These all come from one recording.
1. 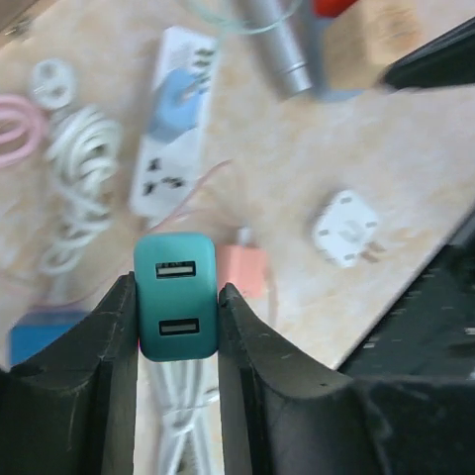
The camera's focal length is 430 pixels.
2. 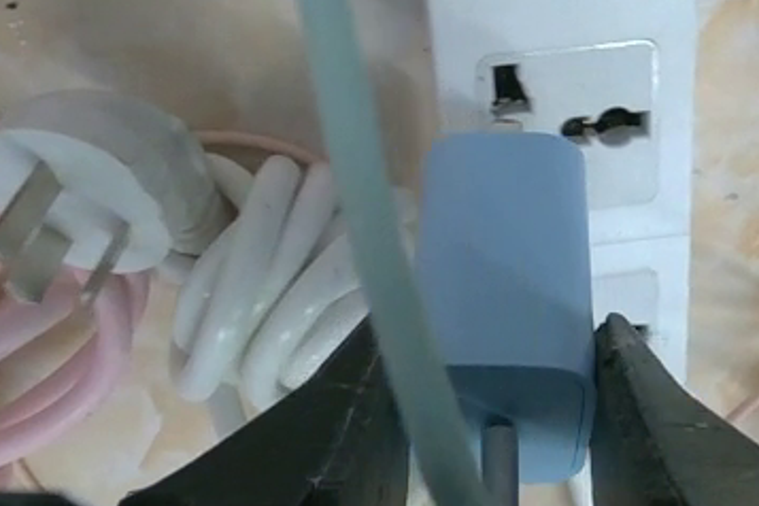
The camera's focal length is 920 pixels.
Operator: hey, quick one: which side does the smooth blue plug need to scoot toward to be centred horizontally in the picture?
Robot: left
